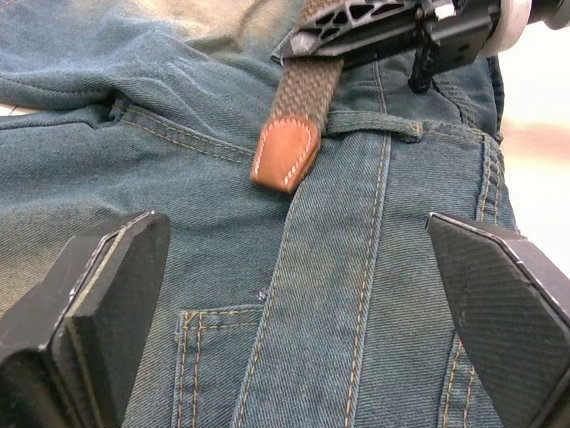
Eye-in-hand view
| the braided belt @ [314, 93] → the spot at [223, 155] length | 58 mm |
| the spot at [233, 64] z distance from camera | 242 mm |
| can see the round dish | no |
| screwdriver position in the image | no screwdriver in view |
